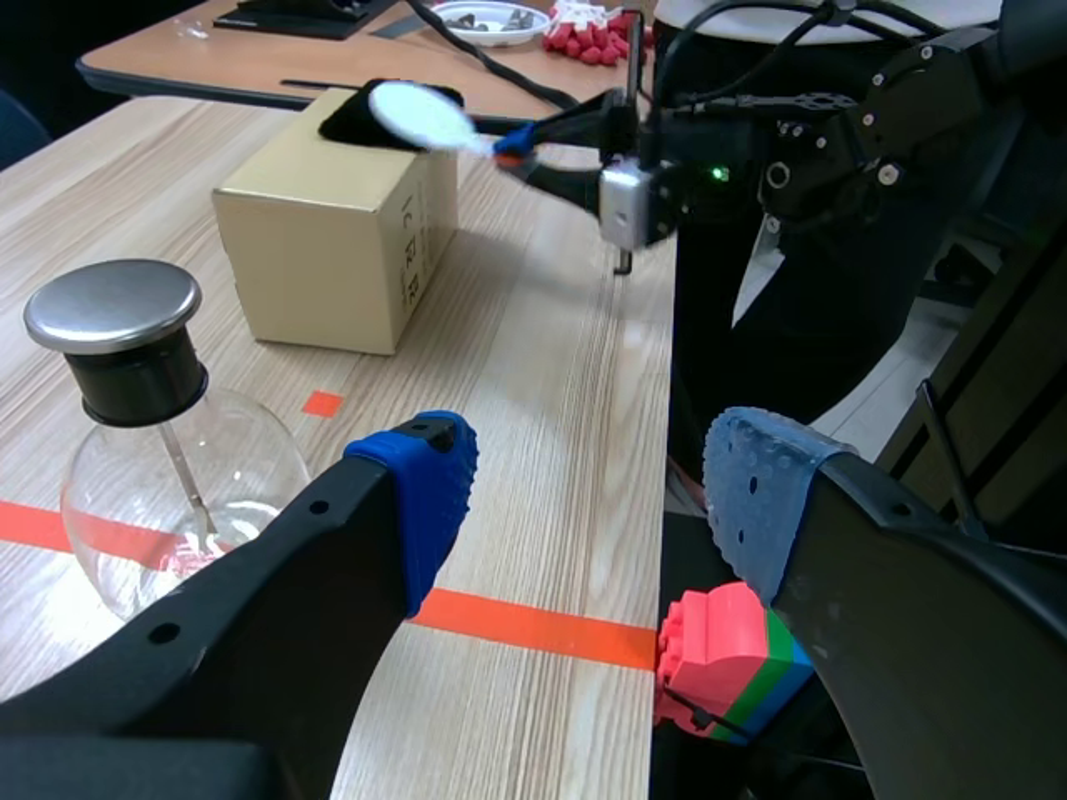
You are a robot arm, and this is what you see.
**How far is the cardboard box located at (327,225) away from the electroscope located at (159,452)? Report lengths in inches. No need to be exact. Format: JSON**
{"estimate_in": 7}

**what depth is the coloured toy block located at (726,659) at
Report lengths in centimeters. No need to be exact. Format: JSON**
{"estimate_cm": 25}

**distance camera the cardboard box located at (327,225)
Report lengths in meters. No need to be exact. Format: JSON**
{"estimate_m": 0.37}

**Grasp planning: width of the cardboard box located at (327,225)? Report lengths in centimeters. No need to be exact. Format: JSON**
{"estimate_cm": 14}

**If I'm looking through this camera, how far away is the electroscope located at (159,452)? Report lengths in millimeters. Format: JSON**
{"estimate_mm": 231}

